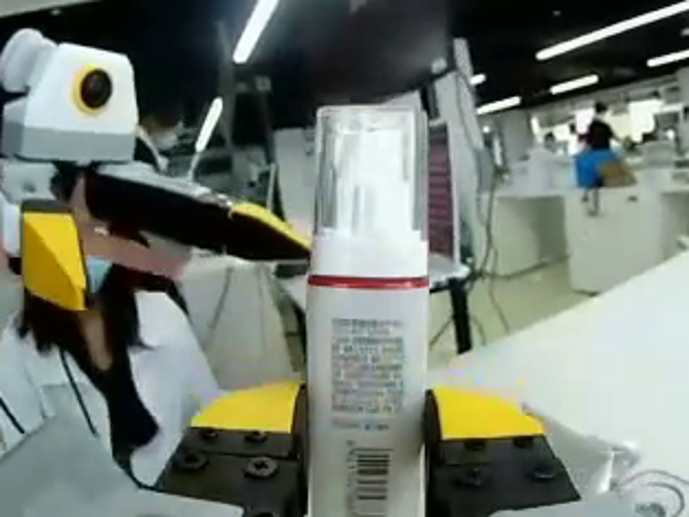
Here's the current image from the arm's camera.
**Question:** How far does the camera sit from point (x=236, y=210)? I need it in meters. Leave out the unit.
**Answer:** 0.251

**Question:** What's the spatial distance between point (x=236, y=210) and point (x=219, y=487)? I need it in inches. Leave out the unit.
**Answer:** 7.7

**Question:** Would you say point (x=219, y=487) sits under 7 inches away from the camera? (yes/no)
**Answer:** yes

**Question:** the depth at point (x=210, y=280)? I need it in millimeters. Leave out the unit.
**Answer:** 1895

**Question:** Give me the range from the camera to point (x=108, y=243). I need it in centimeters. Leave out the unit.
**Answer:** 25.6

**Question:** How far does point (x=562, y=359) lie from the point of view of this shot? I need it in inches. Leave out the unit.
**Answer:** 24.6

